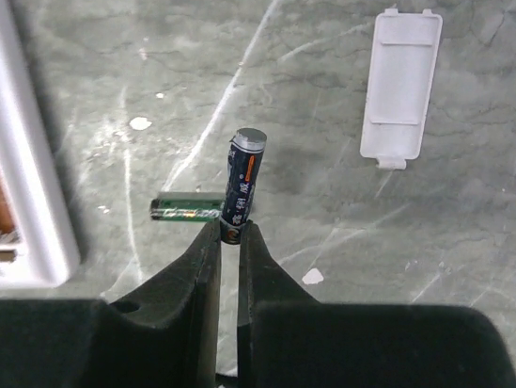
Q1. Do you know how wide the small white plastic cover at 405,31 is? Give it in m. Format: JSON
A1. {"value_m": 0.024}

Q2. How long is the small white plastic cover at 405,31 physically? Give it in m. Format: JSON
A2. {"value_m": 0.059}

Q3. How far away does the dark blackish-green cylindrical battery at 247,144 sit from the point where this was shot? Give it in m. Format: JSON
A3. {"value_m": 0.126}

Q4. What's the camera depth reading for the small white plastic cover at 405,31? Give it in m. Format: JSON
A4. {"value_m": 0.150}

